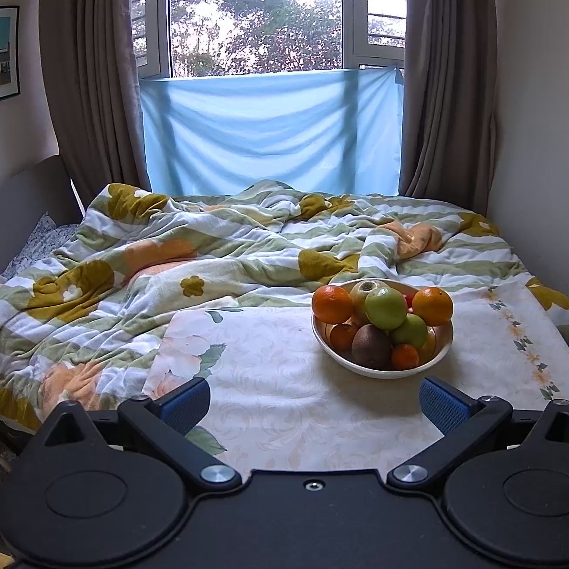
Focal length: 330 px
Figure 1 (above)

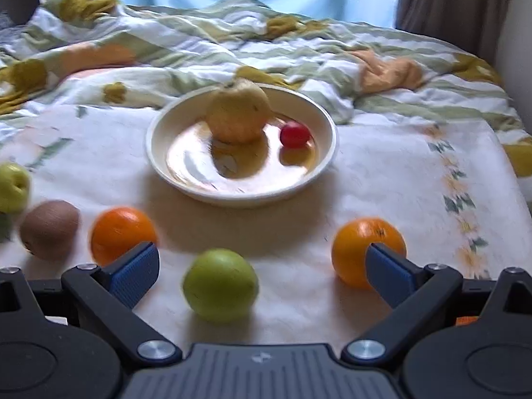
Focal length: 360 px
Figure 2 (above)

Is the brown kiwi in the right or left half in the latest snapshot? left
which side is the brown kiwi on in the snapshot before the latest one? right
